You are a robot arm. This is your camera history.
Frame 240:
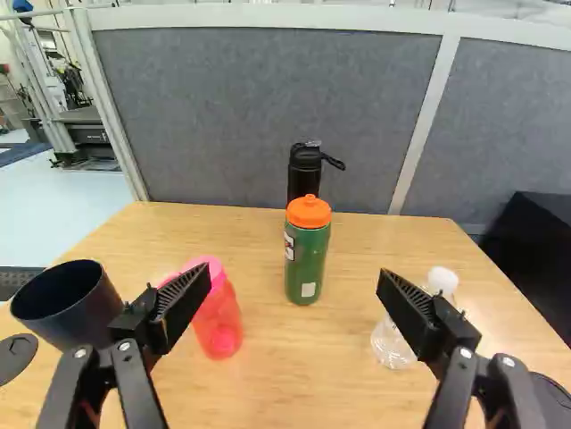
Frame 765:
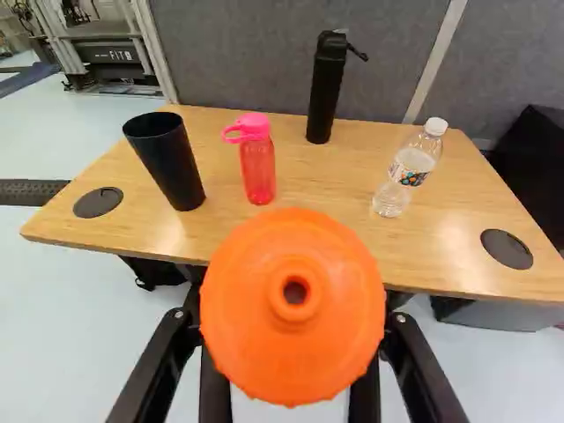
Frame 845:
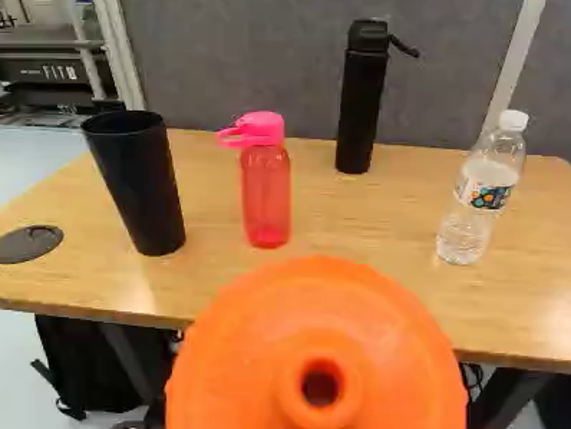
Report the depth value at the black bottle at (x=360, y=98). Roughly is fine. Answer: 0.63 meters
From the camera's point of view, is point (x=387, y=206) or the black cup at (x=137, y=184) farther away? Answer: point (x=387, y=206)
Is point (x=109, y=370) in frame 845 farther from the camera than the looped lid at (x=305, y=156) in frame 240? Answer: yep
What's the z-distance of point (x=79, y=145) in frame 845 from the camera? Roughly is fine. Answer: 2.74 meters
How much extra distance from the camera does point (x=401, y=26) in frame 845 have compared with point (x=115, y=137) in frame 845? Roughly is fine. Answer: 0.37 meters
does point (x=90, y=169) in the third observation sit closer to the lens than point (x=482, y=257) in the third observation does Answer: nope
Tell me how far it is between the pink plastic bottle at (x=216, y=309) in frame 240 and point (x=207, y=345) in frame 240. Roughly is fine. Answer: 0.08 meters
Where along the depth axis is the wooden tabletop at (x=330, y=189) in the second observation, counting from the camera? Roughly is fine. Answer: 0.49 meters
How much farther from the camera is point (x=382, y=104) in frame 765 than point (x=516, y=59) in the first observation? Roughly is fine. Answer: 0.24 meters
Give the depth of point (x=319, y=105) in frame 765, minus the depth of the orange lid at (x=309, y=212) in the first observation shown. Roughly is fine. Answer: 0.23 meters
